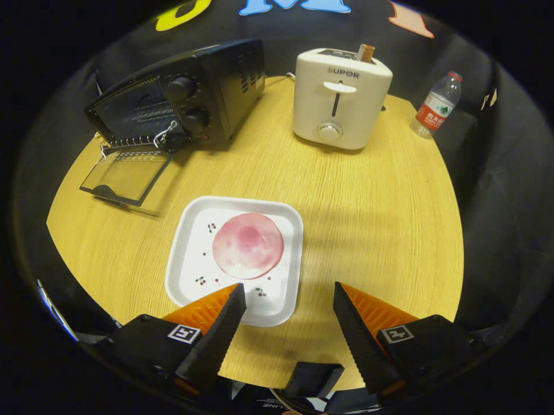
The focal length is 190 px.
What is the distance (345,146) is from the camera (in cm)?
26.3

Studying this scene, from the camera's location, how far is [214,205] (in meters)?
0.232

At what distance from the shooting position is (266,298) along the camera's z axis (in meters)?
0.170

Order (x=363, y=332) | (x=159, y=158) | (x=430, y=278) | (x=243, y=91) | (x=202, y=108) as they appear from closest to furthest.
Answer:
(x=363, y=332), (x=430, y=278), (x=202, y=108), (x=243, y=91), (x=159, y=158)

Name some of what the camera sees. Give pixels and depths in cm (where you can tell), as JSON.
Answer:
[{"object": "water bottle", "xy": [437, 105]}, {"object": "round wooden table", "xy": [381, 219], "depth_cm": 20.6}, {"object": "pale toaster", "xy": [341, 98], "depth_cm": 18.6}]

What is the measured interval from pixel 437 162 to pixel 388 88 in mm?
216

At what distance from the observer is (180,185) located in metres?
0.266

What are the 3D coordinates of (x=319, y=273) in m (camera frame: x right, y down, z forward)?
(0.043, 0.080, 0.180)

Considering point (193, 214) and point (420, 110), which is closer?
point (193, 214)

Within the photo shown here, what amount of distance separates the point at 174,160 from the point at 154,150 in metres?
0.068

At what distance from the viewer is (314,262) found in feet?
0.614

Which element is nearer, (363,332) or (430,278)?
(363,332)

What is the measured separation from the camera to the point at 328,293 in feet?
0.547

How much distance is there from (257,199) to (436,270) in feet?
0.856

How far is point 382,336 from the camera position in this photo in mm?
54

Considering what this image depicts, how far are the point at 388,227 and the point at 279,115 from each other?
1.043ft

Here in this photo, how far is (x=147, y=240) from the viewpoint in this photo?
0.719 feet

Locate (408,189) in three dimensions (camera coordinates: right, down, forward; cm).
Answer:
(19.6, -3.2, 22.6)
